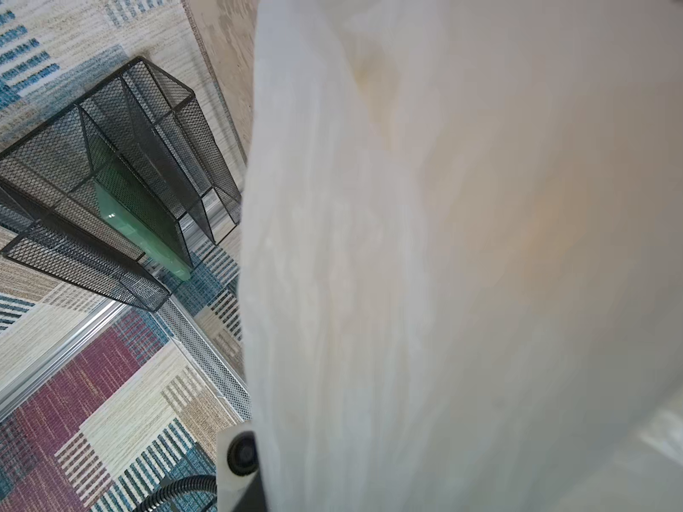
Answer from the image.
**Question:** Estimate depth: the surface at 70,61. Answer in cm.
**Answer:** about 39.0 cm

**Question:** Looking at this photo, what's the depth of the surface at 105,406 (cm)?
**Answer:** about 65.1 cm

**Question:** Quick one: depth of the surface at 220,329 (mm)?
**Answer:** about 723 mm

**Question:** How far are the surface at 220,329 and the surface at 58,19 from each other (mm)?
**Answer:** about 587 mm

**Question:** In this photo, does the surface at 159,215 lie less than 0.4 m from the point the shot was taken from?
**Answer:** no

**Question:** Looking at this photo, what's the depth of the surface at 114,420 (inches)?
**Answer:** about 25.3 in

